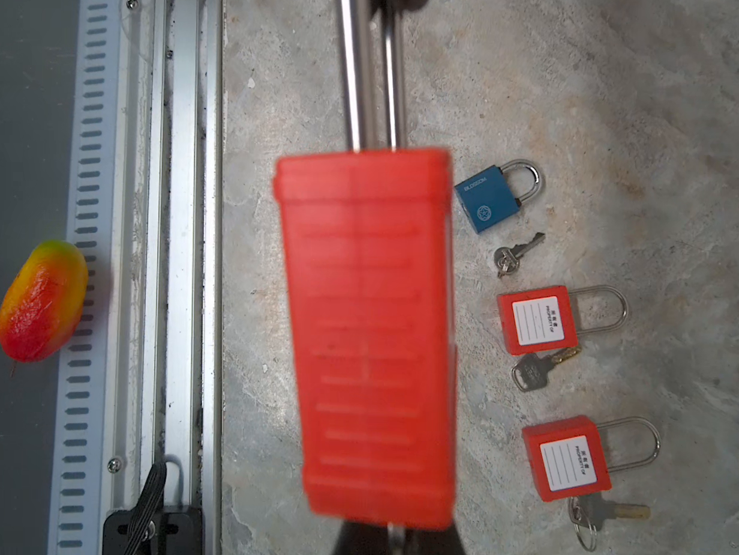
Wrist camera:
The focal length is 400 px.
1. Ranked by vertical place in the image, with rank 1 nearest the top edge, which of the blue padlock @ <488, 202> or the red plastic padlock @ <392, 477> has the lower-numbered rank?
the blue padlock
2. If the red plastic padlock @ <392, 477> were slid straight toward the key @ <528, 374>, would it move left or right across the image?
right
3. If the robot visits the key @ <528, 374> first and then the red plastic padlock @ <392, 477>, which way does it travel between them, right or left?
left
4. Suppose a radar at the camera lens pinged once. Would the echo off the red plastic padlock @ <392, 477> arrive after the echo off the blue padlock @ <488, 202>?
no
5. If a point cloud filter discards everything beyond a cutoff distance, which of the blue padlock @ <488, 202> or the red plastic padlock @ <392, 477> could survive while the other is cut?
the red plastic padlock
